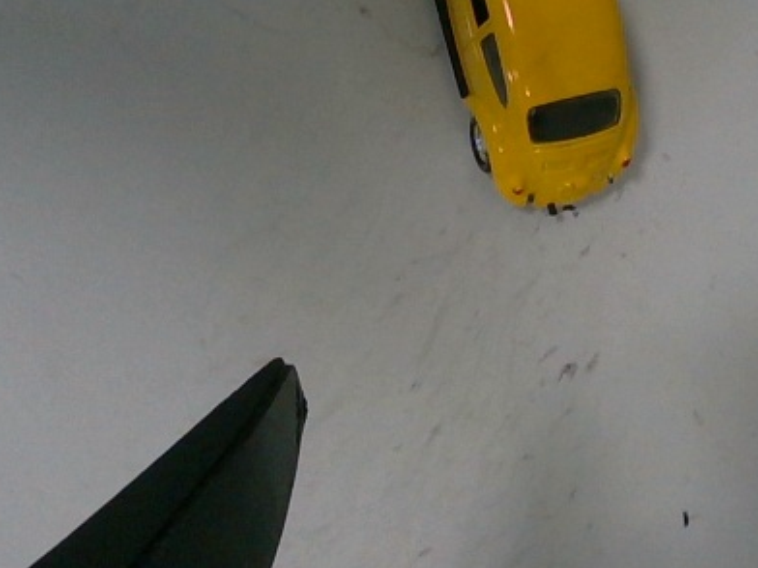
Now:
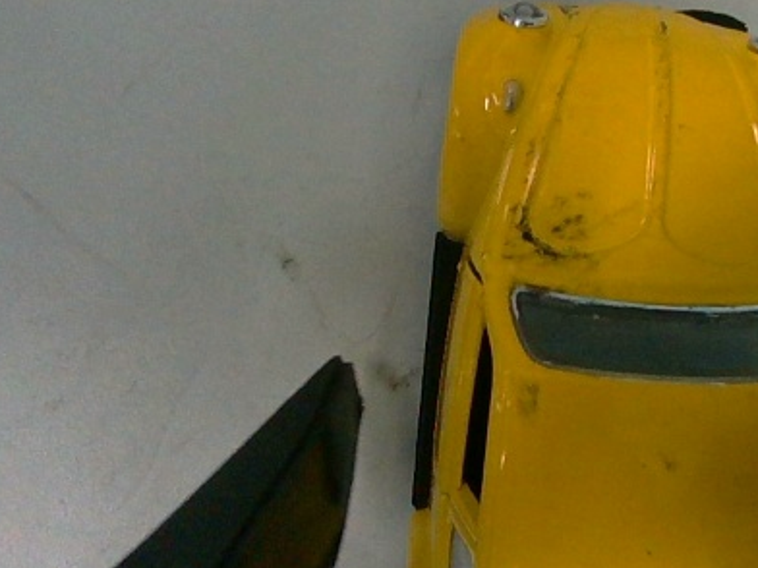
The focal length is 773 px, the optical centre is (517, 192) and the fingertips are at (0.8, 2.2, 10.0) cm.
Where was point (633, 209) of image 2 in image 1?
out of view
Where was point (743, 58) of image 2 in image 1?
out of view
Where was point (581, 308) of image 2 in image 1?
out of view
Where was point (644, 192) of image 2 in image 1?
out of view
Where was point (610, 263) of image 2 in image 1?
out of view
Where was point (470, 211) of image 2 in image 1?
out of view
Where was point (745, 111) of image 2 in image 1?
out of view
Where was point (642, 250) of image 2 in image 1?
out of view
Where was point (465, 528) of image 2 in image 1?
[486, 38]
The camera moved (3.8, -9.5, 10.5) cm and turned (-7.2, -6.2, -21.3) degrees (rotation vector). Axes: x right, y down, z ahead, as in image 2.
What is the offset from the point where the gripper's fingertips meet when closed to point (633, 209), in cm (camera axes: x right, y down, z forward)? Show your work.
In image 1: out of view, so can't triangulate
Depth ≈ 8.4 cm
Right of the camera = (x − centre x) × depth ÷ focal length = (633 − 517) × 8.4 ÷ 773 = 1.3 cm
Down from the camera = (y − centre y) × depth ÷ focal length = (209 − 192) × 8.4 ÷ 773 = 0.2 cm
Offset = (right, down, depth) − fingertips = (1.3, 0.2, 8.4) − (0.8, 2.2, 10.0) = (0.5, -2.0, -1.6) cm
Would closing now pinch that exact spot? no
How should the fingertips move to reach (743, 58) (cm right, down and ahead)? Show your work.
In image 1: out of view, so can't triangulate
Depth ≈ 9.1 cm
Right of the camera = (x − centre x) × depth ÷ focal length = (743 − 517) × 9.1 ÷ 773 = 2.7 cm
Down from the camera = (y − centre y) × depth ÷ focal length = (58 − 192) × 9.1 ÷ 773 = -1.6 cm
Offset = (right, down, depth) − fingertips = (2.7, -1.6, 9.1) − (0.8, 2.2, 10.0) = (1.9, -3.8, -0.9) cm
Would closing now pinch that exact spot? no
